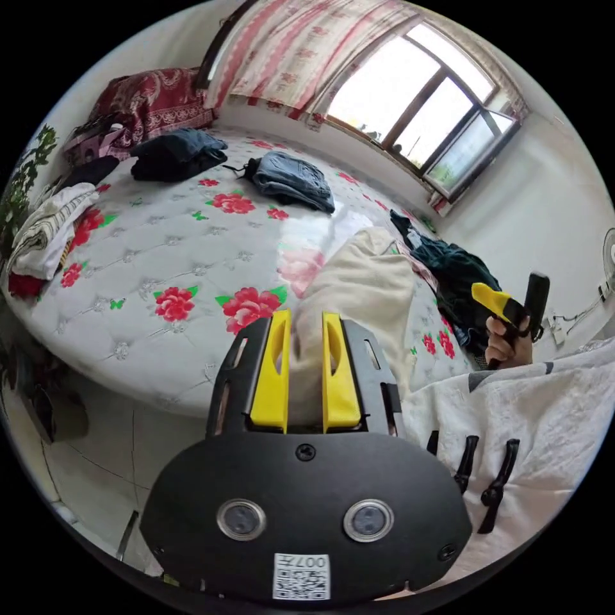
camera range to the surface at (316, 182):
0.67 meters
which nearer the surface at (405, 230) vs the surface at (238, 215):
the surface at (238, 215)
measured depth of the surface at (331, 150):
1.36 meters
nearer the camera, the surface at (425, 312) or the surface at (345, 154):
the surface at (425, 312)
the surface at (182, 291) camera distance:
0.32 meters
